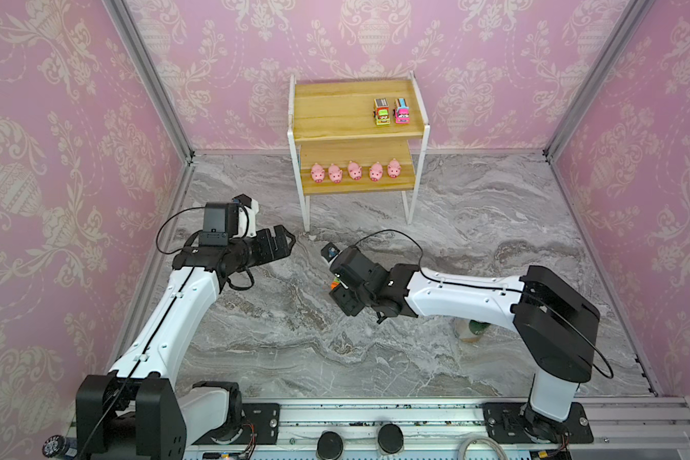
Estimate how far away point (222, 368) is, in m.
0.827
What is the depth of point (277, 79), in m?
1.064
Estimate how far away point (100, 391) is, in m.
0.402
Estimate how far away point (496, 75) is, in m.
1.055
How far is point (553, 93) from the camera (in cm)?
110.5
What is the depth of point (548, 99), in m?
1.123
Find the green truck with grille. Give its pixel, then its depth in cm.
(381, 112), 81.0 cm
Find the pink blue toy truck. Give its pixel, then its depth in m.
(401, 113), 0.810 m
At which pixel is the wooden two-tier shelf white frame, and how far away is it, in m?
(353, 134), 0.812 m
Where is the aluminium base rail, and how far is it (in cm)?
(223, 424), 64.1 cm
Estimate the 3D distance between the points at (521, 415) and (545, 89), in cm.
83.9
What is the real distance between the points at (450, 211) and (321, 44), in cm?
57.8
